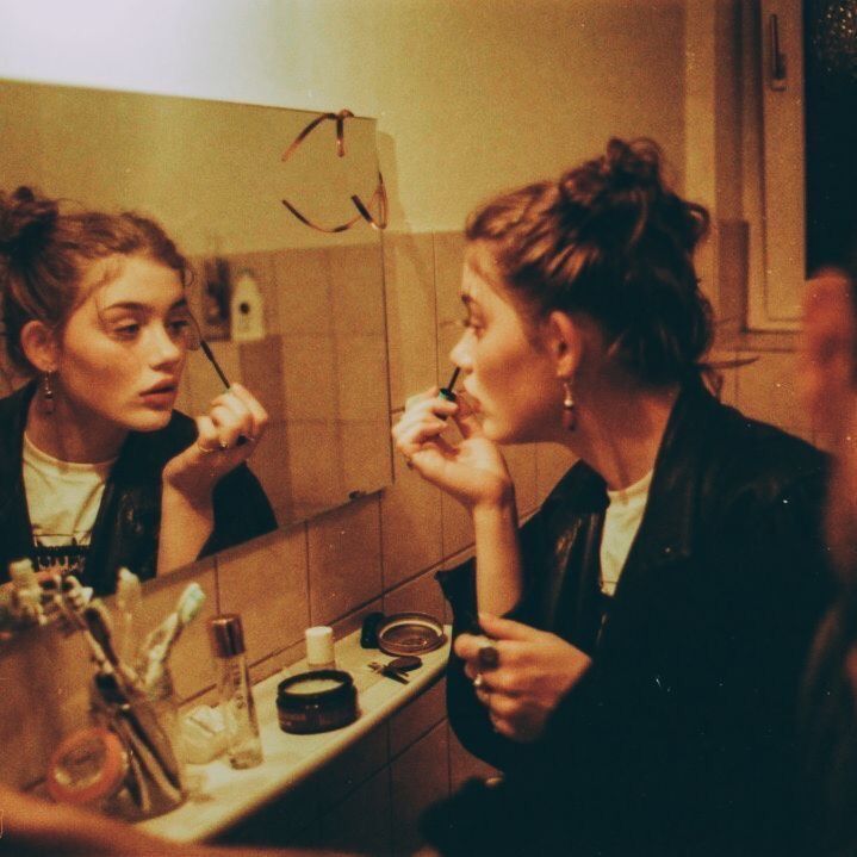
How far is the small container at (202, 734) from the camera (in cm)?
96.9
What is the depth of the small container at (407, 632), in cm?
127.2
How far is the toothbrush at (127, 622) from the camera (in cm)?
89.6
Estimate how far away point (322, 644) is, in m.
1.116
